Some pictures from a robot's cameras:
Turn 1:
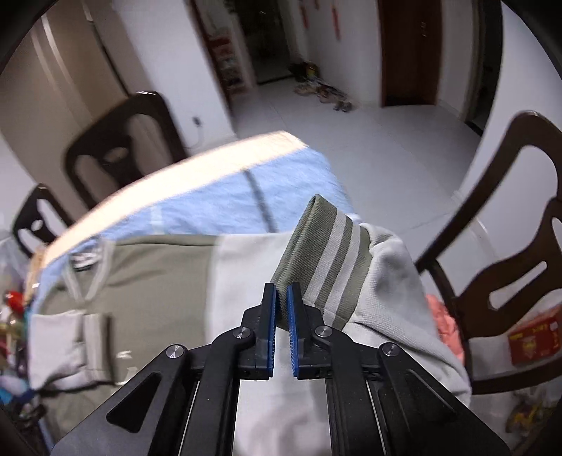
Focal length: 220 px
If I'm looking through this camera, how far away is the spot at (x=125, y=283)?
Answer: About 241 mm
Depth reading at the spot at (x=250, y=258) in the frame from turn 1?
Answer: About 215 mm
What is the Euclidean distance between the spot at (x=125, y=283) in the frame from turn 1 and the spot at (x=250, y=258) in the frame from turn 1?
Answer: About 194 mm
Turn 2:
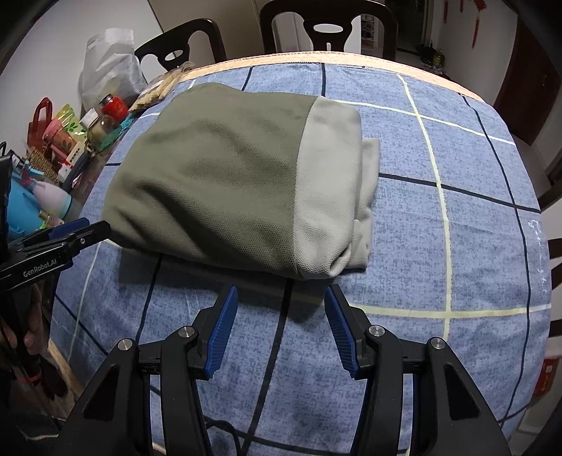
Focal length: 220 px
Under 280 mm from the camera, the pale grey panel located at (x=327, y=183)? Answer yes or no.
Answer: Yes
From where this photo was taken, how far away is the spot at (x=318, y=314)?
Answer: About 184 mm
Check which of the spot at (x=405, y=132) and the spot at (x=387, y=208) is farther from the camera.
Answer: The spot at (x=405, y=132)
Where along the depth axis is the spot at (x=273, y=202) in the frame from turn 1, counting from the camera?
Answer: About 246 mm
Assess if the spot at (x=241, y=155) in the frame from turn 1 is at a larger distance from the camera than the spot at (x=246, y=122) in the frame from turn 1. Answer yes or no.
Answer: No
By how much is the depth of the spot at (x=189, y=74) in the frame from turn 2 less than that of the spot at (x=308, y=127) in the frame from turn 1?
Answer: 1193 mm
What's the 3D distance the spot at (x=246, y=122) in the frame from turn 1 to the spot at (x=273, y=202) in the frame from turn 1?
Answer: About 1985 mm
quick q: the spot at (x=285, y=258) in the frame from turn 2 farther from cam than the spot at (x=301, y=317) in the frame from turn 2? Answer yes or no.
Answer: No
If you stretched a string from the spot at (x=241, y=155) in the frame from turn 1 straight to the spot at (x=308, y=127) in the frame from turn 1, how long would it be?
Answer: About 1578 mm
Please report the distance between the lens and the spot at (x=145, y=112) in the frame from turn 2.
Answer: About 428 mm
